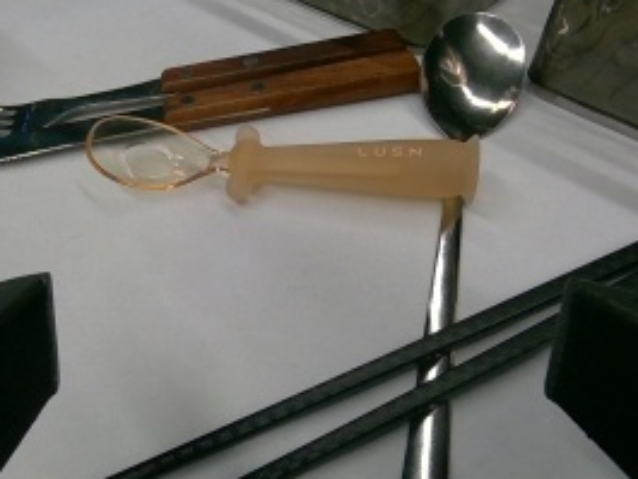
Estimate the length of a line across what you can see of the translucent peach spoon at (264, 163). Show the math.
True size ~ 13.8 cm
Endpoints: (87, 152), (479, 177)
Size in pixels = sqrt((479 - 87)**2 + (177 - 152)**2) = 393 px
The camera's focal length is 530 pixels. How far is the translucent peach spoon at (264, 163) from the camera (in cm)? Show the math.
Distance = focal length * true size / size in pixels = 530 * 13.8 / 393 = 18.6 cm
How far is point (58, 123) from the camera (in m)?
0.207
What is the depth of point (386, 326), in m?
0.143
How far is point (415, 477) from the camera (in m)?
0.119
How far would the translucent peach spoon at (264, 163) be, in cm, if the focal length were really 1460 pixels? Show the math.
Distance = focal length * true size / size in pixels = 1460 * 13.8 / 393 = 51.3 cm
